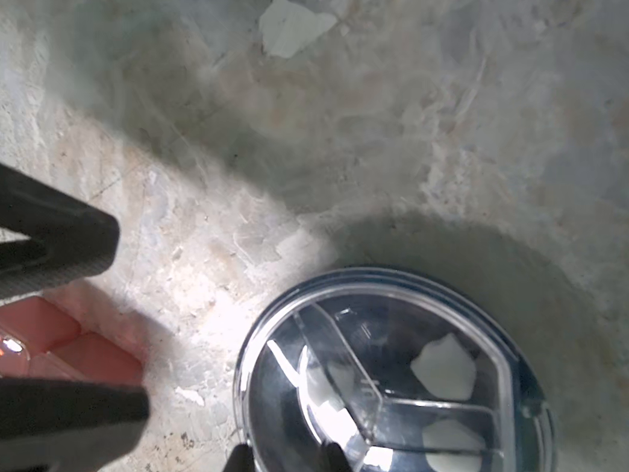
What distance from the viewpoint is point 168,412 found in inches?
5.51

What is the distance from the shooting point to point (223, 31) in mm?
112

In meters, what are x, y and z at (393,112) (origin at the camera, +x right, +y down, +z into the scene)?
(0.019, -0.029, 0.105)

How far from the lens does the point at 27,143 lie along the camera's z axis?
136 mm

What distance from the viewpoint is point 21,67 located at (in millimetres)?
131

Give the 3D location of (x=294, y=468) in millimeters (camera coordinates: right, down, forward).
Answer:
(-6, 61, 114)

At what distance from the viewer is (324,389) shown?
0.367 ft

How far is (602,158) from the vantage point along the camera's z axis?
96 millimetres

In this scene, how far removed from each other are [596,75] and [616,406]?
0.07 m

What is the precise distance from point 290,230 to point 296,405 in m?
0.05

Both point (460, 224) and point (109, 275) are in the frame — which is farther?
point (109, 275)

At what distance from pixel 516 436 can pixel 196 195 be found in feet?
0.34

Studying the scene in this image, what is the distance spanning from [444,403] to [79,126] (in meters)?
0.14

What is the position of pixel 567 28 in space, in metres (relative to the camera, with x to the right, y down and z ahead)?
(0.054, -0.042, 0.093)

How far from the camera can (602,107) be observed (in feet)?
0.31

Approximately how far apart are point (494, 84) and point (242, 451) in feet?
0.32

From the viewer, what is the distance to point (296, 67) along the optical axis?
0.357ft

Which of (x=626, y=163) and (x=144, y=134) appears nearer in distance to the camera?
(x=626, y=163)

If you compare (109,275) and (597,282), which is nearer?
(597,282)

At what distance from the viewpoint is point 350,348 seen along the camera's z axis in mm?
108

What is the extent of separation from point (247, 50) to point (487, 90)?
0.06m
